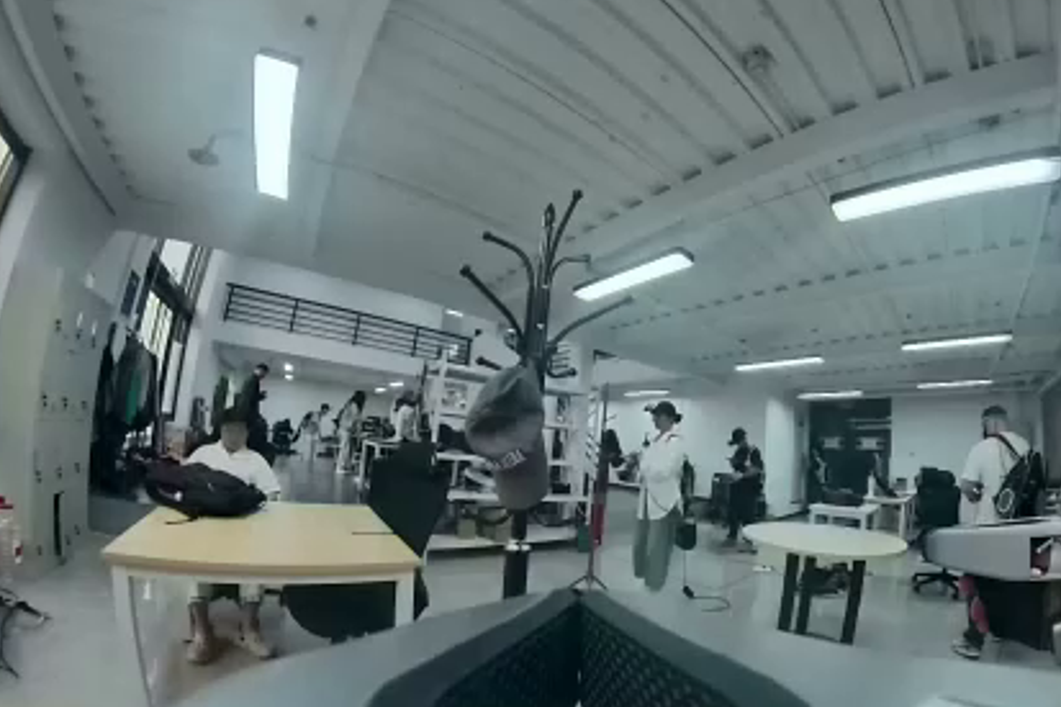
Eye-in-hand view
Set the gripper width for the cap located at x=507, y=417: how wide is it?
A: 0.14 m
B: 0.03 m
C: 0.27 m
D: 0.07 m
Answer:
A
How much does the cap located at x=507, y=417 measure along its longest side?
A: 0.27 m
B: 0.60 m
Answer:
A
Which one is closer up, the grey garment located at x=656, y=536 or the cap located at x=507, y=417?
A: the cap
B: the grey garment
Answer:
A
